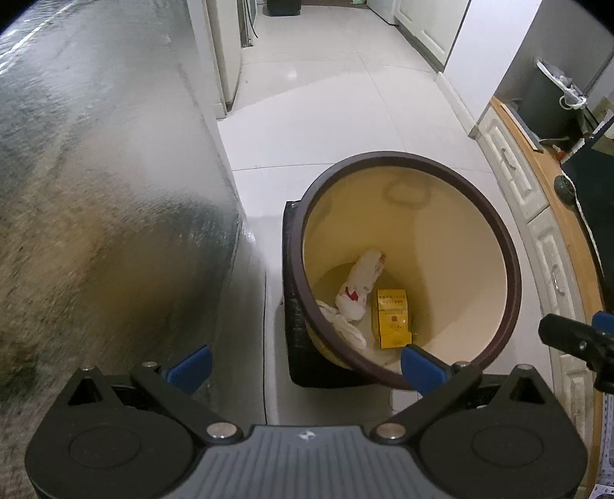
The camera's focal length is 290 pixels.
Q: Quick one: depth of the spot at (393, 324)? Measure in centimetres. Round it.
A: Roughly 46 centimetres
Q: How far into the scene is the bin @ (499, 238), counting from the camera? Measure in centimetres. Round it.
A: Roughly 28 centimetres
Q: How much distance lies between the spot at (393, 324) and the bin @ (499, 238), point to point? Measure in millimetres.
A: Roughly 238 millimetres
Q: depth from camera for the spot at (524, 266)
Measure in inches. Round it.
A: Roughly 33 inches
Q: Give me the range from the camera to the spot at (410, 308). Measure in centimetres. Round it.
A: Roughly 49 centimetres
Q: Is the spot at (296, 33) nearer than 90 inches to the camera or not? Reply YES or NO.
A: YES
